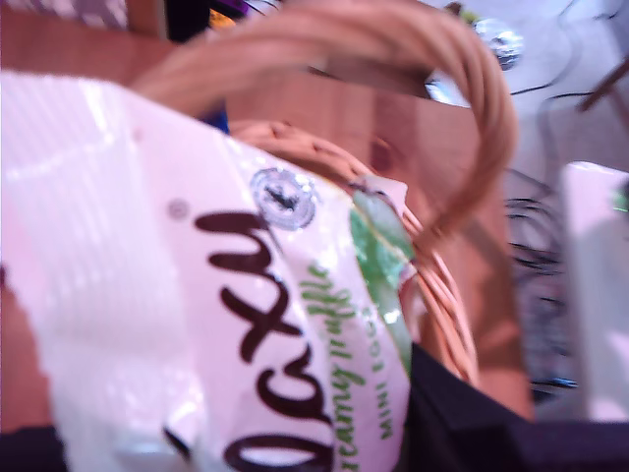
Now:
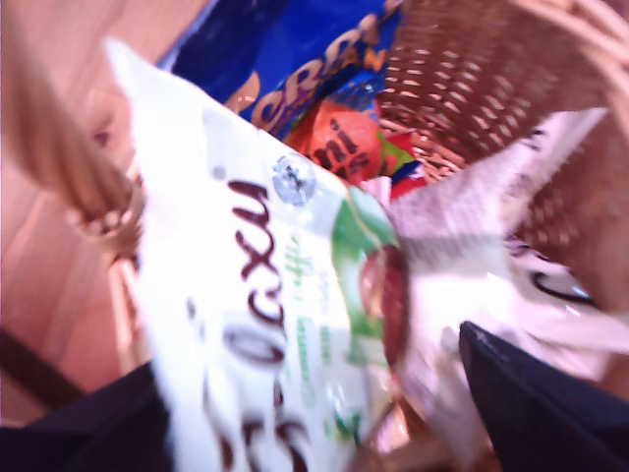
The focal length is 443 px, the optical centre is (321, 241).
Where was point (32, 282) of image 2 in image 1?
out of view
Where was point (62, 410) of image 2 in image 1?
on the gripper
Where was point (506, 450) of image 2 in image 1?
on the gripper
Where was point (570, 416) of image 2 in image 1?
on the gripper
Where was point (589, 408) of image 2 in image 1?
on the gripper
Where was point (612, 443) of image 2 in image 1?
on the gripper
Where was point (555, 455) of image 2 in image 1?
on the gripper
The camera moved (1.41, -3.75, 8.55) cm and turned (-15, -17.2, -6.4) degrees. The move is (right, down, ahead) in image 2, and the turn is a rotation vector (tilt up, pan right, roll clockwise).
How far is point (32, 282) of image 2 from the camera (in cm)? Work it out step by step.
In image 1: out of view, so can't triangulate
Depth ≈ 26.5 cm
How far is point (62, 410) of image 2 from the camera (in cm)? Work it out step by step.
In image 1: it moves with the camera, so can't triangulate
Depth ≈ 8.7 cm
